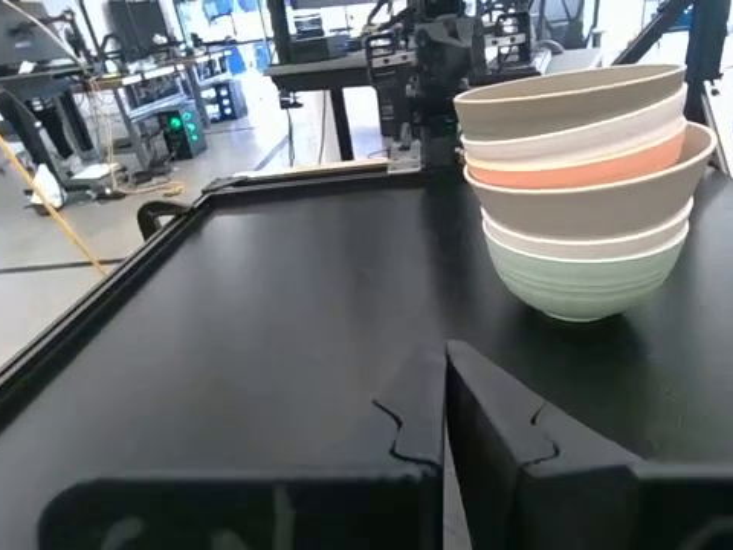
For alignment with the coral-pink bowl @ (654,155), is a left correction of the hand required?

No.

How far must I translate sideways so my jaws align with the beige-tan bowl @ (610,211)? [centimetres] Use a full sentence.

The horizontal offset in the image from the tool tip to the beige-tan bowl @ (610,211) is 11.6 centimetres right.

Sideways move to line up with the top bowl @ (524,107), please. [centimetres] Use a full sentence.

The TCP must translate sideways to align with the top bowl @ (524,107), by 6.4 centimetres right.

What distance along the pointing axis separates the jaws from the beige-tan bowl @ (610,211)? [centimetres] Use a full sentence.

The along-axis distance from the fingertips to the beige-tan bowl @ (610,211) works out to 19.6 centimetres.

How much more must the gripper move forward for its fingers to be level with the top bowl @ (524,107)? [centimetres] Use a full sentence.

Measured along the approach axis, the fingertips are short of the top bowl @ (524,107) by 21.1 centimetres.

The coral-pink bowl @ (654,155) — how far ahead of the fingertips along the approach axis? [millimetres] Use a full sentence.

Moving straight along its axis, the tool tip reaches the level of the coral-pink bowl @ (654,155) after 205 millimetres.

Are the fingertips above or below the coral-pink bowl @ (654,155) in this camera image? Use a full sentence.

The fingertips appear below the coral-pink bowl @ (654,155) in the camera image.

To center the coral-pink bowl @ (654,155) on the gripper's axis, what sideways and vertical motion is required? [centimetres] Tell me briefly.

It's 14.2 centimetres right and 2.5 centimetres up.

